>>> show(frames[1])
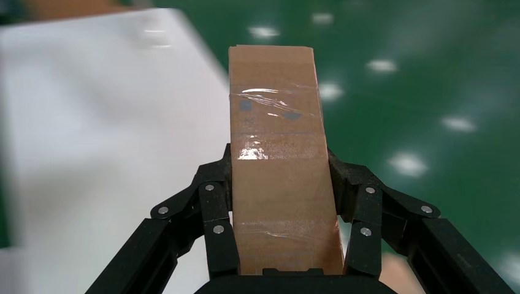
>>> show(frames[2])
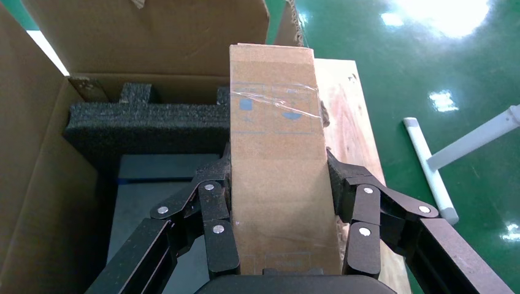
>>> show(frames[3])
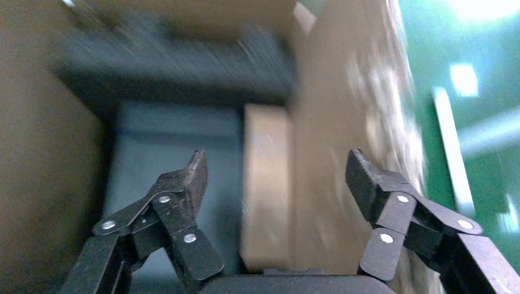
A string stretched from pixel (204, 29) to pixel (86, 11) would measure 131 mm.
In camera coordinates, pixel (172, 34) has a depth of 332 mm.
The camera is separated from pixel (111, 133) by 380 mm.
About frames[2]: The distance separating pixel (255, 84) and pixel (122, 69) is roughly 326 mm.
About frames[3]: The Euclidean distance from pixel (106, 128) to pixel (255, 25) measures 247 mm.
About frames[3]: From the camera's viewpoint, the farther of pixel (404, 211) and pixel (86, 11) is pixel (86, 11).
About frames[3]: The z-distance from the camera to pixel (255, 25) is 326 mm.
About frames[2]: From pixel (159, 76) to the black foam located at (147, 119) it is 79 mm.
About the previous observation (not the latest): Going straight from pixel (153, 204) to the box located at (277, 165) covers 354 mm.
